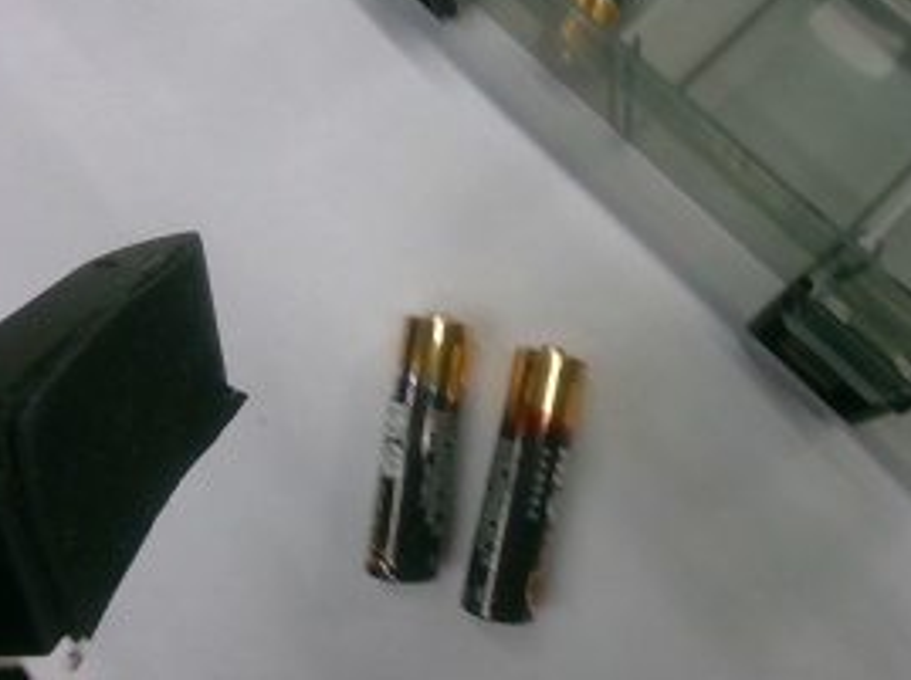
The cylindrical battery seen at (411, 499) — real length (cm)? 4.8 cm
Before I do anything, I need to know how wide the cylindrical battery seen at (411, 499) is. (in cm) 1.3 cm
